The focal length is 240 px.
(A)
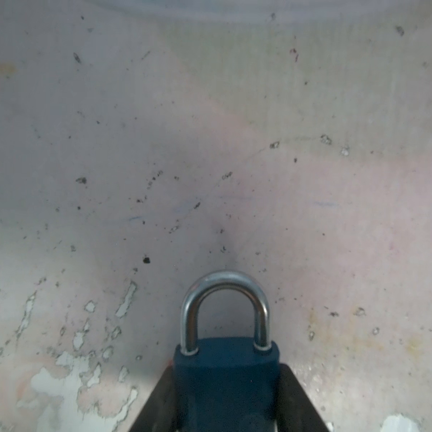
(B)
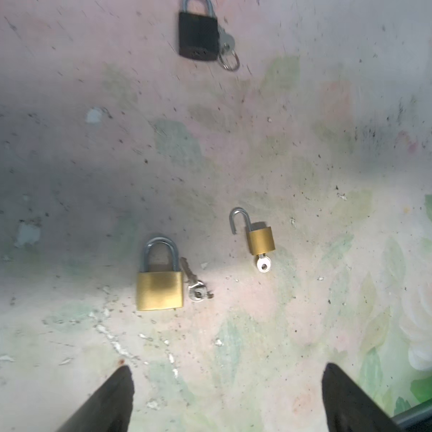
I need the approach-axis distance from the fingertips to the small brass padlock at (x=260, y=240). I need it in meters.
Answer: 0.122 m
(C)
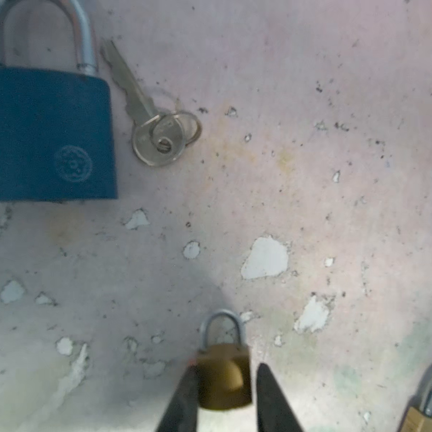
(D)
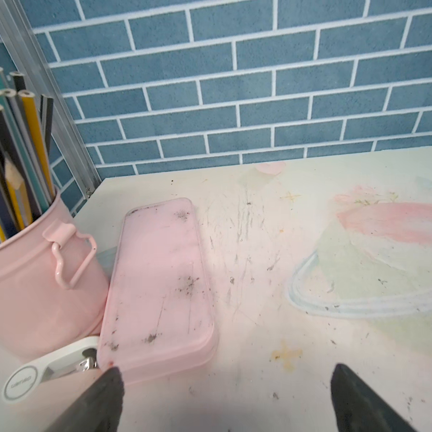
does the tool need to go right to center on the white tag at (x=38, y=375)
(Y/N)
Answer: N
